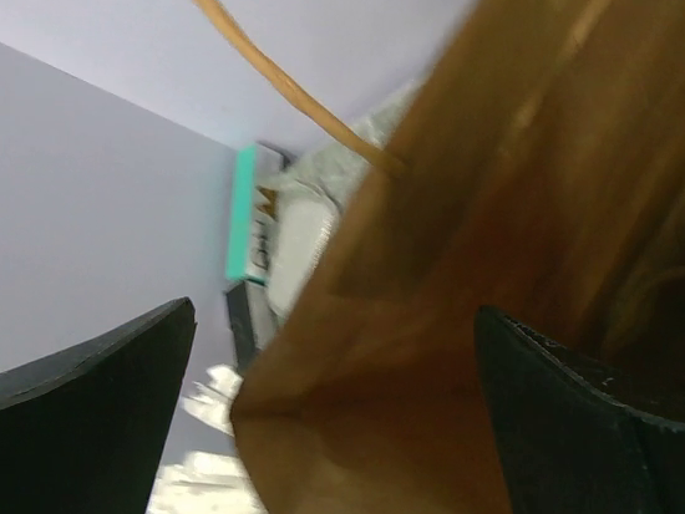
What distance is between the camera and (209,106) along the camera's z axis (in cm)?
61.0

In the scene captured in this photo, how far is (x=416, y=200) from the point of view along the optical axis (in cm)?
13.6

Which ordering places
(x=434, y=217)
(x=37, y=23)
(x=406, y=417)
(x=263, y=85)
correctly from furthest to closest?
(x=263, y=85) → (x=37, y=23) → (x=406, y=417) → (x=434, y=217)

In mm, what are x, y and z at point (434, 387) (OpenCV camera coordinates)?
(38, 55, 203)

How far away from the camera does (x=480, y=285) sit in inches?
7.36

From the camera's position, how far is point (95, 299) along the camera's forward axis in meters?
0.506

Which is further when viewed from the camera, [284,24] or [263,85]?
[263,85]

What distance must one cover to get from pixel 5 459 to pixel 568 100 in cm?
16.5

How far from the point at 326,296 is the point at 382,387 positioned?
0.063 metres

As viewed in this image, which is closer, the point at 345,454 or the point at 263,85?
the point at 345,454

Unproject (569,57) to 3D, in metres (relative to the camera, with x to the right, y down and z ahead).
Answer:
(0.066, -0.058, 0.139)

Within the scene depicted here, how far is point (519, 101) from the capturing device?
5.35 inches

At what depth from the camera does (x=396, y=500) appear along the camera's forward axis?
0.139 m

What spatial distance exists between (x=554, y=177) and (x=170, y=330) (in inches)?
5.59

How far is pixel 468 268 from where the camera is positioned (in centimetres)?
17.4

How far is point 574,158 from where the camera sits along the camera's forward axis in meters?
0.180

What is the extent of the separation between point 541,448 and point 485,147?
0.083 m

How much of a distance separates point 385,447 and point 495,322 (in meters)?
0.062

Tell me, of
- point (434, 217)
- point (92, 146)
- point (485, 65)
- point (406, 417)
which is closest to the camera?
point (485, 65)

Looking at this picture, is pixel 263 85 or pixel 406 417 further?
pixel 263 85

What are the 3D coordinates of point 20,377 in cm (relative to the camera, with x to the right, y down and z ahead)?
(-5.8, 2.2, 8.9)

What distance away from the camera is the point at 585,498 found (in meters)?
0.077

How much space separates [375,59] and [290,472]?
1.702ft
